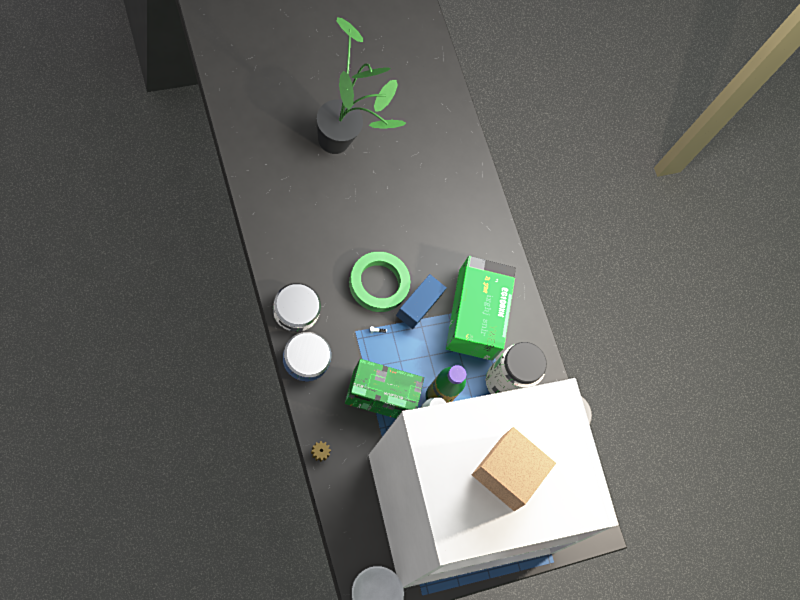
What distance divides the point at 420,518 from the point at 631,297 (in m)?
1.69

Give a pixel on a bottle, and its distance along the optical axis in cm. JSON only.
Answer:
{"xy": [447, 384], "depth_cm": 203.4}

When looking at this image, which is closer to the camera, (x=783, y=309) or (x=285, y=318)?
(x=285, y=318)

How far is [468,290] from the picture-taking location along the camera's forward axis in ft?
7.06

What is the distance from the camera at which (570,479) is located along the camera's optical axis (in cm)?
182.2

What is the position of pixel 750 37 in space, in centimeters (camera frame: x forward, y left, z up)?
(374.1, -112.0, 83.9)

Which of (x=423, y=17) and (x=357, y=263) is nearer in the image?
(x=357, y=263)

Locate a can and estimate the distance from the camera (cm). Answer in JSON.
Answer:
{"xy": [307, 356], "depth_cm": 208.8}

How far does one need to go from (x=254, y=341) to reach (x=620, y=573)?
1.13m

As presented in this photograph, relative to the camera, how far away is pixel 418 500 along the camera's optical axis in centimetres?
179.8

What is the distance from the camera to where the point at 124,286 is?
304.7cm

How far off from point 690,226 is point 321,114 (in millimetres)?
1603

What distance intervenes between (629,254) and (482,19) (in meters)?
0.85

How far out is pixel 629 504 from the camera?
3.12 meters

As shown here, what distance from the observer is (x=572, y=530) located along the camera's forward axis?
5.885ft

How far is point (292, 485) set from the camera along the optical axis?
2955 millimetres

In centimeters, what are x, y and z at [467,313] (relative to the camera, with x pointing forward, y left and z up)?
(213.4, -12.3, -2.5)

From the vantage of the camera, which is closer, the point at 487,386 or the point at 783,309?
the point at 487,386

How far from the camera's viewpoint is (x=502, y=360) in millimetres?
2076
